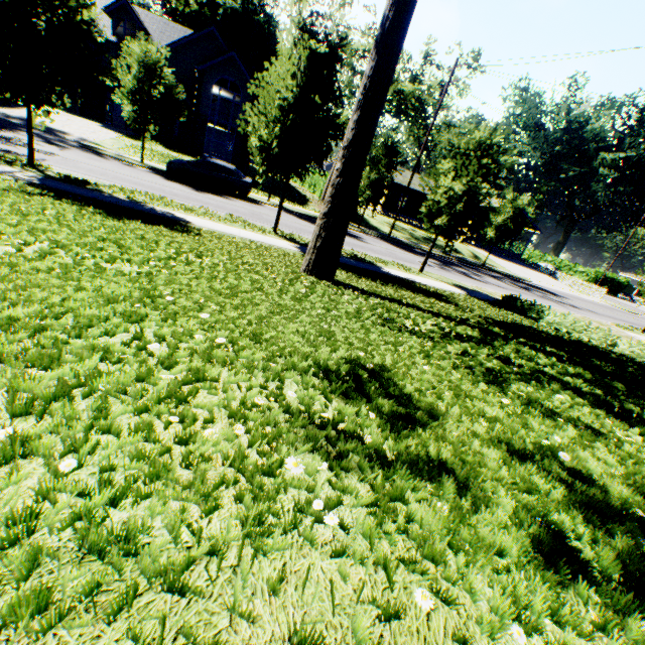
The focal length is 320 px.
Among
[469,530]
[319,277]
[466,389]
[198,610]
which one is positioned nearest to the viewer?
[198,610]

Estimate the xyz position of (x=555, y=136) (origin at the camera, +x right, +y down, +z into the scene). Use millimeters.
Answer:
(54303, -43278, 75062)

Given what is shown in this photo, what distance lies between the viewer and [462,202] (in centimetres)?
1280

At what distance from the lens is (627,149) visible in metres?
66.9

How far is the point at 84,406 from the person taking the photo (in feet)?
5.61

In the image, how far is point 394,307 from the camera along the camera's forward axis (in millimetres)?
6418

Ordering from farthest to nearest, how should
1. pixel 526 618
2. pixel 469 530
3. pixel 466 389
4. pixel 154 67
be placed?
1. pixel 154 67
2. pixel 466 389
3. pixel 469 530
4. pixel 526 618

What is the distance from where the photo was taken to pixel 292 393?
7.34 feet

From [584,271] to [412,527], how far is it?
227ft

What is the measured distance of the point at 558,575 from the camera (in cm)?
147

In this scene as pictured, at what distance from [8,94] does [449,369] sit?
13.9m

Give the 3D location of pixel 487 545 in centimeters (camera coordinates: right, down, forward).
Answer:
(77, 104, 150)

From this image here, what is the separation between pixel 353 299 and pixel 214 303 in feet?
10.2

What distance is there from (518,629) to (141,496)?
156cm

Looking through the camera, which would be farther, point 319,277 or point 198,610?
point 319,277

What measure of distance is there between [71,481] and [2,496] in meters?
0.20

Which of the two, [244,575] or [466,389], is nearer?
[244,575]

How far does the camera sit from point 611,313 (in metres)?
26.6

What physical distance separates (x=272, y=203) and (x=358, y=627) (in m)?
23.7

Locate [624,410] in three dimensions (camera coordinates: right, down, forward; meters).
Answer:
(3.73, 1.09, 3.98)

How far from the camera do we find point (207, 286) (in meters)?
4.29

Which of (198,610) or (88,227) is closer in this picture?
(198,610)

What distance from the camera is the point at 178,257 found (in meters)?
5.38
